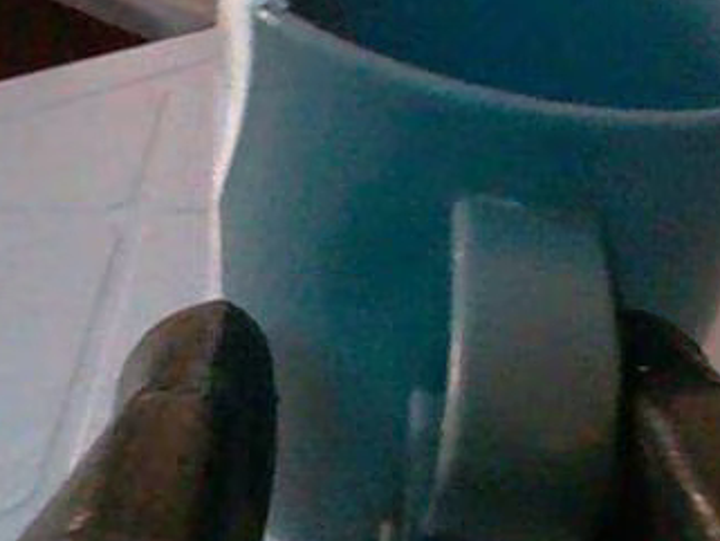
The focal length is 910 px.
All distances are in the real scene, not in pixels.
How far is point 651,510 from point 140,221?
171mm

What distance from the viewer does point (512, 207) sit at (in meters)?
0.085

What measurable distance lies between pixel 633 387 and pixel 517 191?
0.021 m

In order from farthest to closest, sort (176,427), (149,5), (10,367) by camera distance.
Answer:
(149,5) > (10,367) > (176,427)

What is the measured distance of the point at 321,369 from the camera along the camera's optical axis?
0.105 meters

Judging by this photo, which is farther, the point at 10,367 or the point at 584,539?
the point at 10,367

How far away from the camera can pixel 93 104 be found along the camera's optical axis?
0.903ft

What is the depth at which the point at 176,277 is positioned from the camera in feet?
0.655

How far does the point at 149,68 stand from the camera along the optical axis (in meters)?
0.305

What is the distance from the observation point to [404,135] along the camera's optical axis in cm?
8.6

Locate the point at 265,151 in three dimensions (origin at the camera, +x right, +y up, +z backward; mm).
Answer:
(-10, 13, -100)

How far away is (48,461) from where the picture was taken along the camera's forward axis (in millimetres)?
149

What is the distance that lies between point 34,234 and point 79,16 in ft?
0.780

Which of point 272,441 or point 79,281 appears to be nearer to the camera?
point 272,441

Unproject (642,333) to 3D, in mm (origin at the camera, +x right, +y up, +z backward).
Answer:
(27, -6, -87)

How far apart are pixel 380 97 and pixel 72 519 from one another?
0.047 metres

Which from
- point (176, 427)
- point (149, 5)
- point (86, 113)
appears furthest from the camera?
point (149, 5)

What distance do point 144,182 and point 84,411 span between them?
8.9cm

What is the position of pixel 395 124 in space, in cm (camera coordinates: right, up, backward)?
(0.3, 1.4, -8.6)

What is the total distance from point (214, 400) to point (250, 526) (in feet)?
0.035

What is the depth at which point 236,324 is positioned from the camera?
9.3cm

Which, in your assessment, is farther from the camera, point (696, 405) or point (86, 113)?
point (86, 113)

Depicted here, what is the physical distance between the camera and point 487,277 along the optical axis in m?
0.079
